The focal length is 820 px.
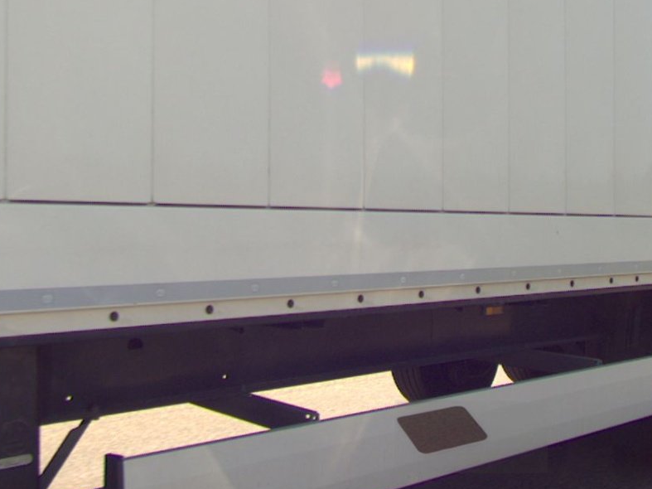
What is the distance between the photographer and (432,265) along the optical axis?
2.90m

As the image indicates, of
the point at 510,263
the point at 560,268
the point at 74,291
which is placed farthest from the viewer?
the point at 560,268

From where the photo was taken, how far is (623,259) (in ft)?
12.5

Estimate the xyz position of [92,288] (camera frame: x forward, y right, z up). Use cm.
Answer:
(207, -58, -10)

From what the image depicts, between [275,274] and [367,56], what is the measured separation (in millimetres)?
823

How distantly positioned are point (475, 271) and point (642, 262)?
136cm

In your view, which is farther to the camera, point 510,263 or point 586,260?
point 586,260

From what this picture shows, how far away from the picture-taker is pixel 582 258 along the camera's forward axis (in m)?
3.52

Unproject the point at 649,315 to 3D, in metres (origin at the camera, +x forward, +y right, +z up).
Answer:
(4.72, 1.86, -0.39)

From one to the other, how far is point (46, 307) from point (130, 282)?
0.21 metres

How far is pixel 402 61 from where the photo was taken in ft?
9.68

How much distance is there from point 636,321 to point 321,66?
3137 millimetres

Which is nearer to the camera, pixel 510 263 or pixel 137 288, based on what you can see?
pixel 137 288

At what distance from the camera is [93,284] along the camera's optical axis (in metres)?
2.17

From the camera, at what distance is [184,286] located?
2230 mm

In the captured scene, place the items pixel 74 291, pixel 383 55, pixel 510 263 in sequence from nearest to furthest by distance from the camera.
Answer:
pixel 74 291 → pixel 383 55 → pixel 510 263

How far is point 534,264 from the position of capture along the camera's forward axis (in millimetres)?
3313

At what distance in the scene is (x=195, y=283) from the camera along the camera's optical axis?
2.25 m

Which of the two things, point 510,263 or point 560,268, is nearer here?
point 510,263

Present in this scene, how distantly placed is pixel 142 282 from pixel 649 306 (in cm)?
346

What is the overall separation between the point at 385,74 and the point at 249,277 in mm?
965

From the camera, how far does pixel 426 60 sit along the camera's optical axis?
3.03 metres

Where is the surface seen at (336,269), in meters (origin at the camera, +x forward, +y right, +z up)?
(2.62, 0.04, -0.08)
